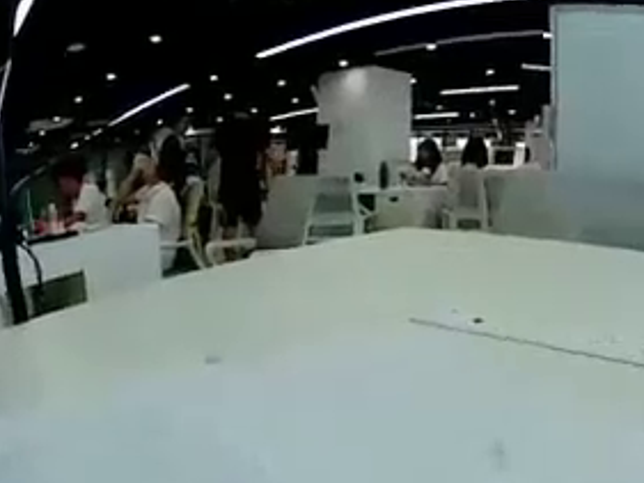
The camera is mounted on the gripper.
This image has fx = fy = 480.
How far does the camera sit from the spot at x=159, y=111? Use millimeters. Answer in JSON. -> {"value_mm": 6033}
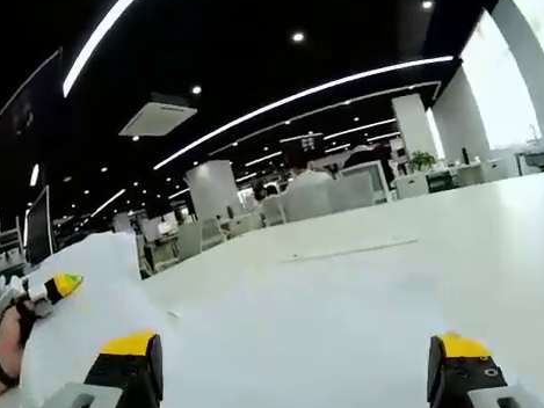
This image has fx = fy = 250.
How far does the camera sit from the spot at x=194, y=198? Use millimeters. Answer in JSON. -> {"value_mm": 5176}
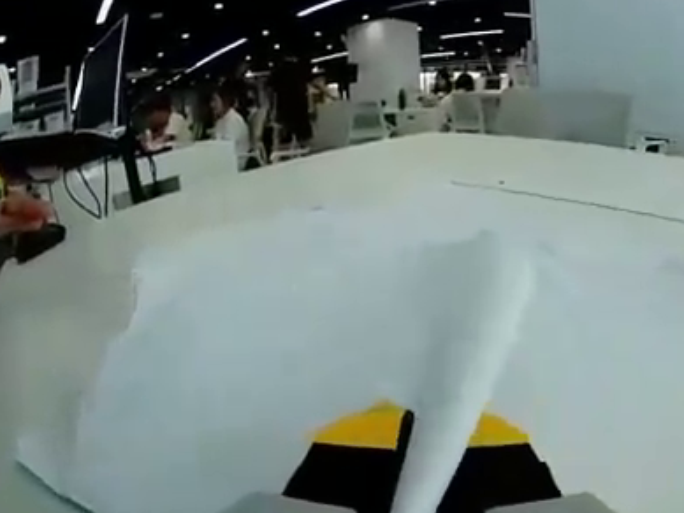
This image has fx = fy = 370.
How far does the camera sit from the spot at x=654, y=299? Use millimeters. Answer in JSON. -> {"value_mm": 164}
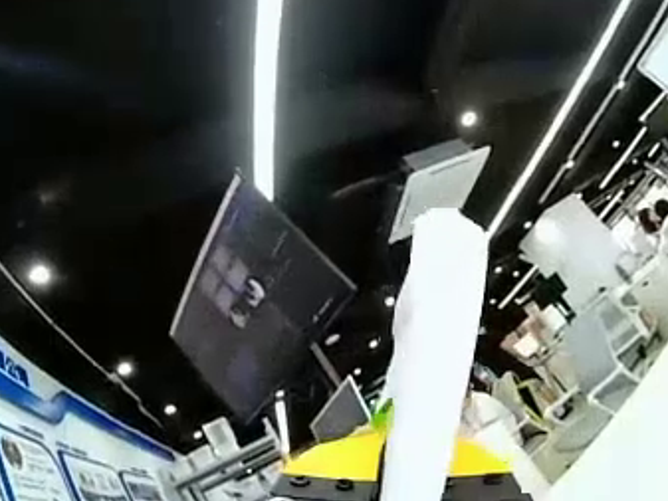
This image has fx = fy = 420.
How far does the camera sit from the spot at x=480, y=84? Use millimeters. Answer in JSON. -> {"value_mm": 3229}
